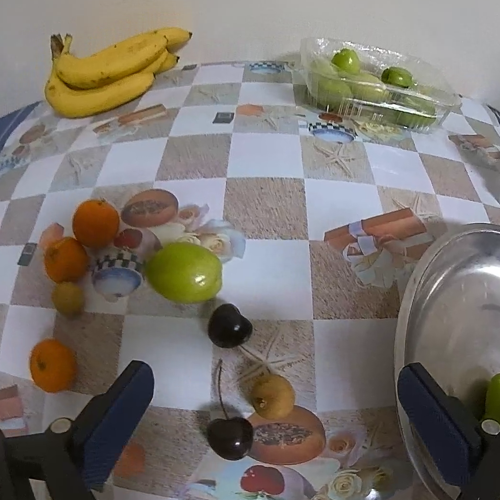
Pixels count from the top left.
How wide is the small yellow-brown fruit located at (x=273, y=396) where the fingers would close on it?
2.6 cm
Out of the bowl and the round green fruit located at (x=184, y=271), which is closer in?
The round green fruit
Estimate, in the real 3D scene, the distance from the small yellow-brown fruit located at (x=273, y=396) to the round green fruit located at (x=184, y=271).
9.0 cm
